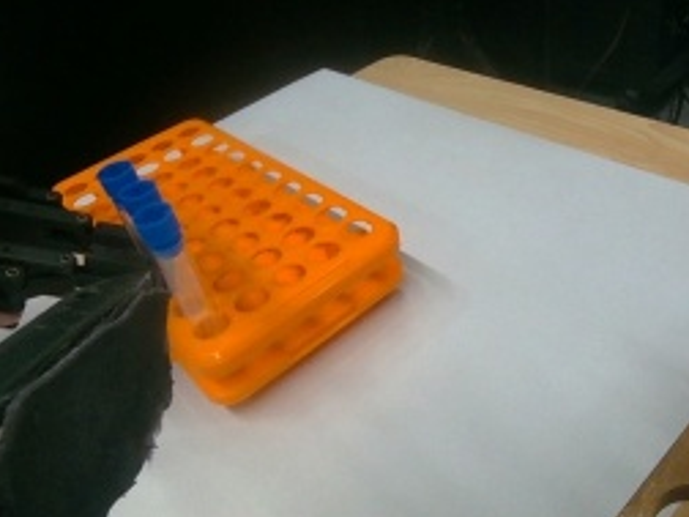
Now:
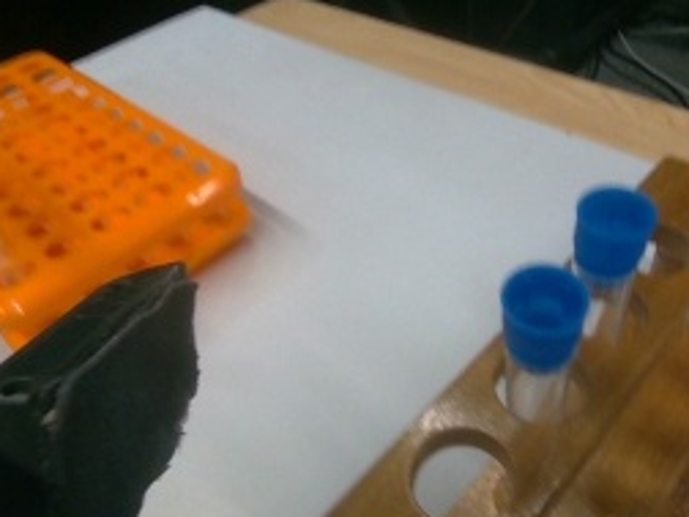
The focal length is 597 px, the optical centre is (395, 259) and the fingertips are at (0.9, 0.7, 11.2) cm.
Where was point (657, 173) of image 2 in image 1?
out of view
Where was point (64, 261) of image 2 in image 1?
[252, 313]
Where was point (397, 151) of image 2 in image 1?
[532, 208]
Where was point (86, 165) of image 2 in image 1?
[257, 225]
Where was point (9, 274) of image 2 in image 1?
[209, 325]
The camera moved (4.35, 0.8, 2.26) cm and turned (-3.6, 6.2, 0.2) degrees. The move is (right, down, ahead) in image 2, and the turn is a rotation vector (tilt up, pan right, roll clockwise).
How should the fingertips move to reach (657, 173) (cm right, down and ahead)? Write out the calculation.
Same point in image 1: out of view, so can't triangulate
Depth by eye ≈ 19.7 cm
Right of the camera = (x - centre x) · depth / focal length = (657 - 395) · 19.7 / 597 = 8.6 cm
Down from the camera = (y - centre y) · depth / focal length = (173 - 259) · 19.7 / 597 = -2.8 cm
Offset = (right, down, depth) - fingertips = (8.6, -2.8, 19.7) - (0.9, 0.7, 11.2) = (7.7, -3.5, 8.5) cm
Would closing now pinch that exact spot? no
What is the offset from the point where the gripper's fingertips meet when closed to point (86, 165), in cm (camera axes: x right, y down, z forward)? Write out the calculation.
Same point in image 1: (257, 225)
Lens distortion: small
Without the rotation = (257, 225) rotated by (3.6, -6.2, -0.2) degrees = (186, 186)
Disparity in x = 186 - 86 = 100 px
Pixels from centre = 186 - 395 = -209 px
Depth = (focal length · move right - pixels from centre · move ahead) / disparity = (597 · 4.35 - (-209) · 2.26) / 100 = (2596.95 - (-472.34)) / 100 = 3069.29 / 100 = 30.7 cm
Right of the camera = (x - centre x) · depth / focal length = (86 - 395) · 30.7 / 597 = -15.9 cm
Down from the camera = (y - centre y) · depth / focal length = (165 - 259) · 30.7 / 597 = -4.8 cm
Offset = (right, down, depth) - fingertips = (-15.9, -4.8, 30.7) - (0.9, 0.7, 11.2) = (-16.8, -5.5, 19.5) cm
Would closing now pinch that exact spot? no
